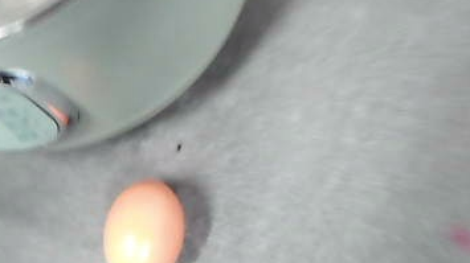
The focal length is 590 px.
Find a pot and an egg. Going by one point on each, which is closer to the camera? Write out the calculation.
Pot: pixel (37, 11), depth ≈ 24.5 cm
Egg: pixel (146, 220), depth ≈ 31.1 cm
Comparison: 24.5 < 31.1
Closer to the camera: pot
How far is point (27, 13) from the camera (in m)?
0.247
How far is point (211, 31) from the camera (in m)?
0.319
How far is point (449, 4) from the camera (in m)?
0.332
